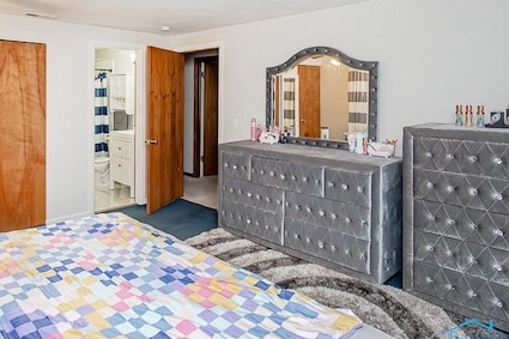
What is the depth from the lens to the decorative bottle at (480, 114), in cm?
303.3
